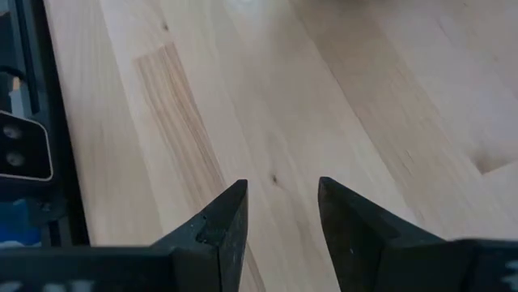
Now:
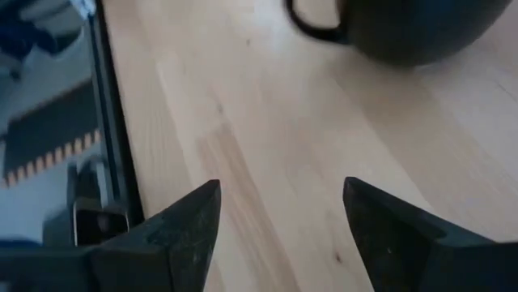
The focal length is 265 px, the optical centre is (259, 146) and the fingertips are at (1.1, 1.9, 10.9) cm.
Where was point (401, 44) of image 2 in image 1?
out of view
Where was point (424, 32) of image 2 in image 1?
out of view
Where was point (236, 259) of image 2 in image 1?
[172, 181]
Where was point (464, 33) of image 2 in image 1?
out of view
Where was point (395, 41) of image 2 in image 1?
out of view
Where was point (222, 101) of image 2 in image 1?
[168, 18]
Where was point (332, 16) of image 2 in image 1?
out of view
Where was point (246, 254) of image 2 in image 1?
[182, 177]
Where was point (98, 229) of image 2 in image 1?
[5, 138]
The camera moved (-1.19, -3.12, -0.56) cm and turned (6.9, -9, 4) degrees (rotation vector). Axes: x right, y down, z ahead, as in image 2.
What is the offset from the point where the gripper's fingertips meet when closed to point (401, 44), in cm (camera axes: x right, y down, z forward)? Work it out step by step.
Same point in image 1: out of view, so can't triangulate
Depth ≈ 15.8 cm
Right of the camera = (x - centre x) × depth / focal length = (401 - 259) × 15.8 / 265 = 8.5 cm
Down from the camera = (y - centre y) × depth / focal length = (44 - 146) × 15.8 / 265 = -6.1 cm
From the fingertips = (right, down, depth) - fingertips = (8.5, -6.1, 15.8) - (1.1, 1.9, 10.9) = (7.4, -8.0, 4.9) cm
Is that point where the fingertips would close? no
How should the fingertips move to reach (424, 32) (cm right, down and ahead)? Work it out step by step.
Same point in image 1: out of view, so can't triangulate
Depth ≈ 14.8 cm
Right of the camera ≈ 9.3 cm
Down from the camera ≈ -6.5 cm
From the fingertips = (right, down, depth) - fingertips = (9.3, -6.5, 14.8) - (1.1, 1.9, 10.9) = (8.2, -8.4, 3.9) cm
Is that point where the fingertips would close? no
